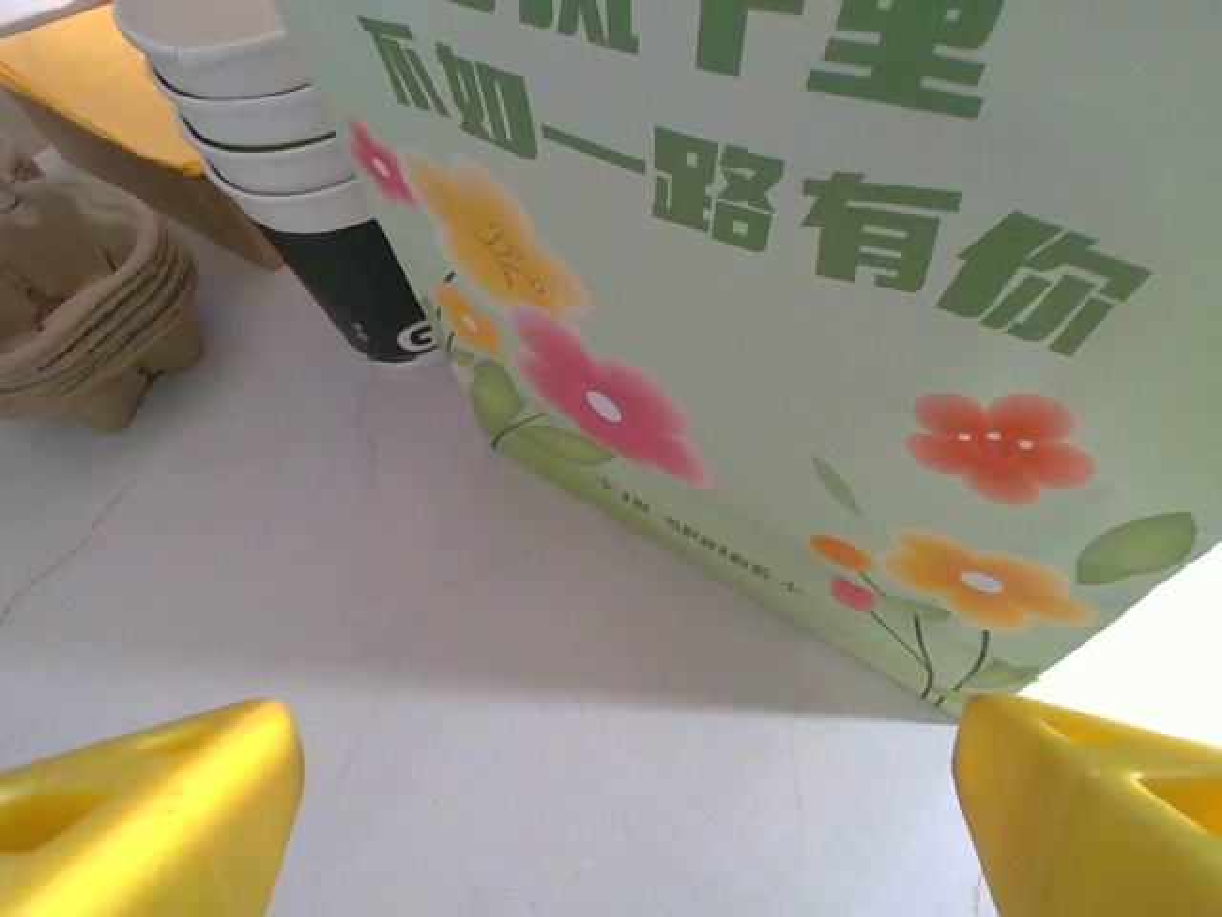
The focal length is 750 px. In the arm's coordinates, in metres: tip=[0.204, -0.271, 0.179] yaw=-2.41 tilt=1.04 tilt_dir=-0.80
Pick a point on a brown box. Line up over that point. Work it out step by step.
Brown box: at (184, 199)
Where the gripper would land: (671, 869)
Offset right in the picture: about -0.227 m
Offset up in the picture: about 0.294 m
Picture right, in the arm's axes = (cos(yaw), sin(yaw)) = (cos(-2.41), sin(-2.41)) = (-0.744, -0.668)
Picture up, in the arm's axes = (-sin(yaw), cos(yaw)) = (0.668, -0.744)
Move = offset right * picture right + offset up * picture up = -0.227 * (-0.744, -0.668) + 0.294 * (0.668, -0.744) = (0.365, -0.067) m
New position = tip + move = (0.204, -0.271) + (0.365, -0.067) = (0.569, -0.338) m
Distance to move = sqrt(0.365^2 + (-0.067)^2) = 0.371 m
Already lined up (within 0.02 m)? 0.371 >= 0.02, so no
